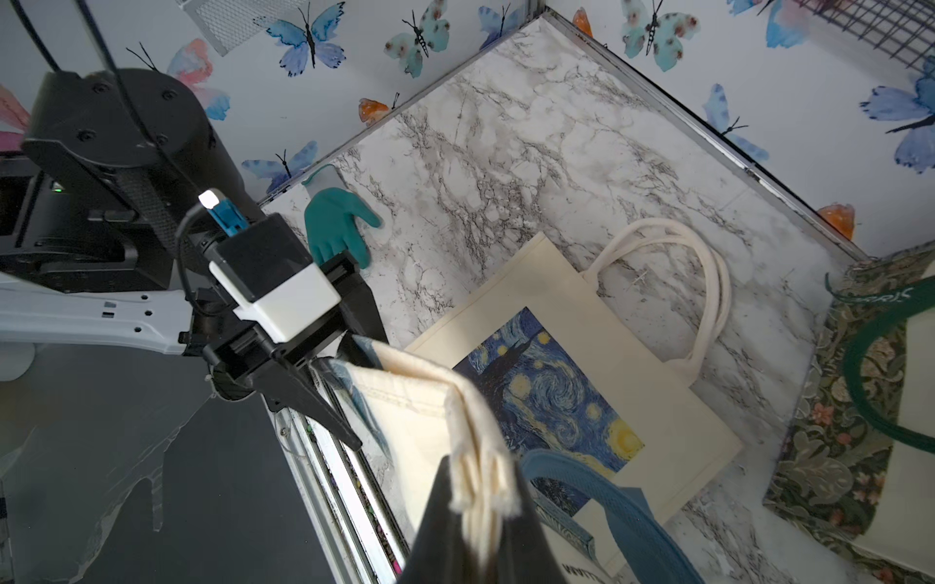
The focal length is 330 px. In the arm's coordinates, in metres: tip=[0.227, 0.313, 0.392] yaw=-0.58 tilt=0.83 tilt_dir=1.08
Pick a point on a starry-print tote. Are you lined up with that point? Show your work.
Starry-print tote: at (546, 399)
Going straight down, the gripper lands at: (498, 436)
Gap right in the image ≈ 0.068 m
Gap up in the image ≈ 0.044 m
Image right, in the arm's axes = (cos(yaw), sin(yaw)) = (cos(-0.58), sin(-0.58)) = (0.836, -0.548)
Image up, in the arm's axes = (-sin(yaw), cos(yaw)) = (0.548, 0.836)
Move = gap right × image right + gap up × image up = 0.068 × (0.836, -0.548) + 0.044 × (0.548, 0.836) = (0.081, 0.000) m
Target = tip + move = (0.227, 0.313) + (0.081, 0.000) = (0.308, 0.313) m
Length of the move = √(0.081² + 0.000²) = 0.081 m
Lined up (within 0.02 m)? 0.081 ≥ 0.02, so no
